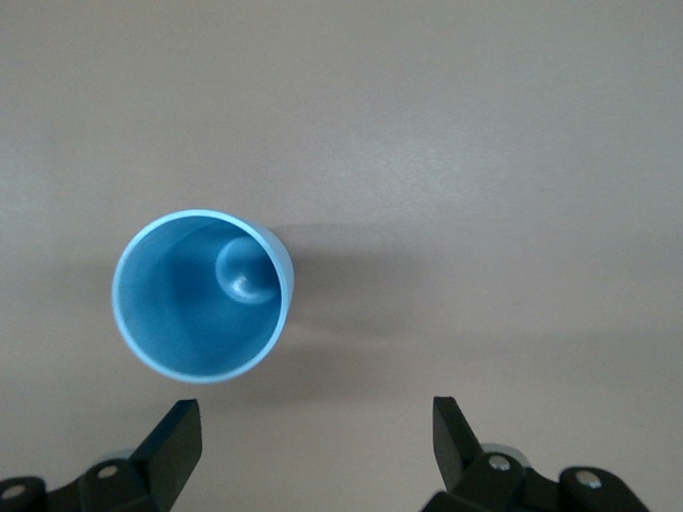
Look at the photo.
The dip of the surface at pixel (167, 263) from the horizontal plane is 87°.
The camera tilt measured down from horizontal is 85°.
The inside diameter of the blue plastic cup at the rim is 7 centimeters.
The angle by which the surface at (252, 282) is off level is 1°.
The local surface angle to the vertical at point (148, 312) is 5°.
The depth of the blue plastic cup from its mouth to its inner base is 9 centimeters.
